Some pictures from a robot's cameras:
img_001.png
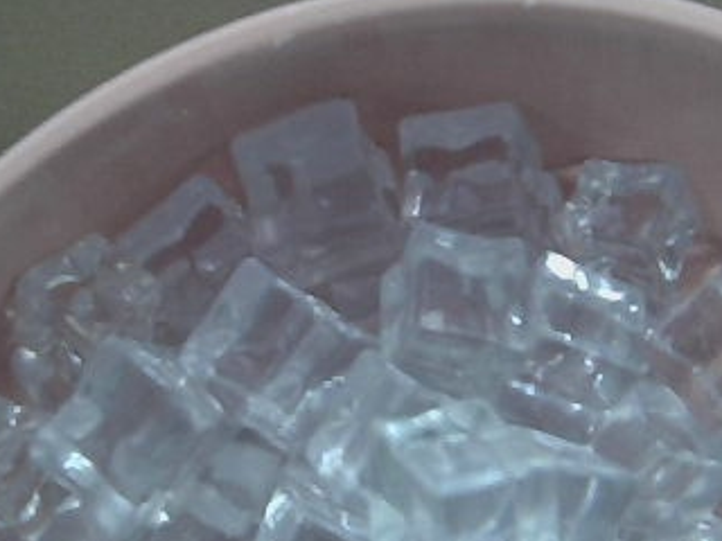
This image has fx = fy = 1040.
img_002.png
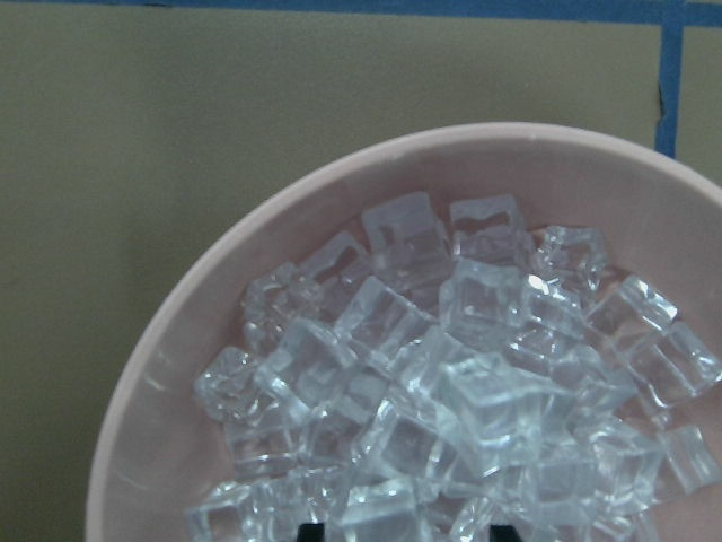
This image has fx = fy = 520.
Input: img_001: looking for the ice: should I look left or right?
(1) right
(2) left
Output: (1)
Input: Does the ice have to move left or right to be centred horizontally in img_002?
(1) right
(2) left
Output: (2)
